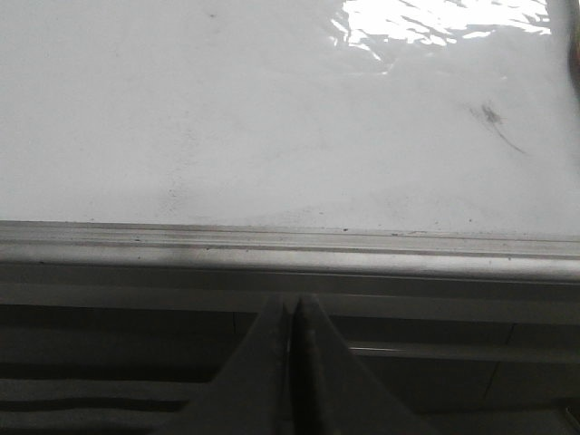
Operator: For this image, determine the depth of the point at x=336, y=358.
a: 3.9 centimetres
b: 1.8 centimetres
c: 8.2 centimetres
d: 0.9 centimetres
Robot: c
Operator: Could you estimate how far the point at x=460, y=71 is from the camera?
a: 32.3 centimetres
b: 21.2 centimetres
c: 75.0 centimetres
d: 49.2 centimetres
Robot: b
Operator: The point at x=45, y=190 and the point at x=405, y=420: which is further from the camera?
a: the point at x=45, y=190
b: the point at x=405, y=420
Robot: a
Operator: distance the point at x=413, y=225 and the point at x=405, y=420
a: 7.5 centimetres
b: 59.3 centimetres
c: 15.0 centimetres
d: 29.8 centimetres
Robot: c
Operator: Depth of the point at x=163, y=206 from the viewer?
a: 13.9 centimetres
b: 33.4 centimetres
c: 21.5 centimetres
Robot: c
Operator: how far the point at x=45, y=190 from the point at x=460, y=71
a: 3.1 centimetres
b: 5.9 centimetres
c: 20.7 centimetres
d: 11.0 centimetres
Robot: c
